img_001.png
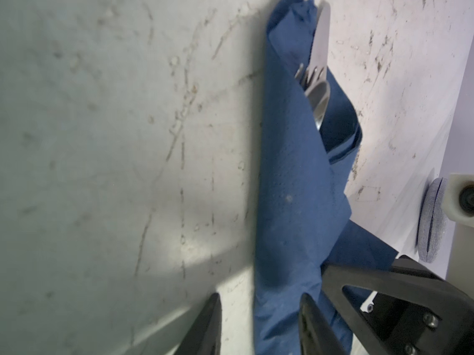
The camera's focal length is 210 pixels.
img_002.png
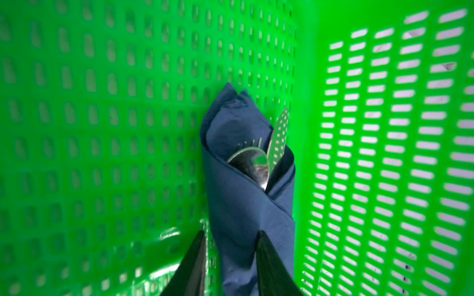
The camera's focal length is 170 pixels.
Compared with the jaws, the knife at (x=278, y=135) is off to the right.
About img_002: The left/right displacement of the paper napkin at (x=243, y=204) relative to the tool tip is 0.6 cm to the right.
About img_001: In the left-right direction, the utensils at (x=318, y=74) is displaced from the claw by 2.7 cm to the right.
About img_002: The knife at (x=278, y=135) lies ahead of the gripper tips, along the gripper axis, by 4.0 cm.
